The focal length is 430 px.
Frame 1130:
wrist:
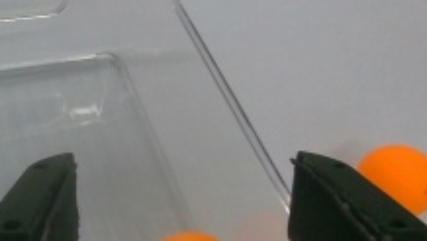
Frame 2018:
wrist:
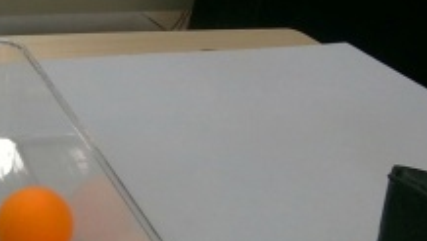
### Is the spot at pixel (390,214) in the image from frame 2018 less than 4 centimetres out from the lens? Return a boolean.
false

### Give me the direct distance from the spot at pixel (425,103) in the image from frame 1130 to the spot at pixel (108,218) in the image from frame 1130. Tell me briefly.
Just about 24.2 centimetres.

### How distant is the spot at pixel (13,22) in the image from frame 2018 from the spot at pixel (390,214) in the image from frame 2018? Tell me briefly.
roughly 161.1 centimetres

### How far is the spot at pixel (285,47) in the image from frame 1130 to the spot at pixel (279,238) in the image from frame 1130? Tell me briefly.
~14.8 centimetres

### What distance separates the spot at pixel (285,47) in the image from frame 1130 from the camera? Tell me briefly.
Depth: 32.0 centimetres.

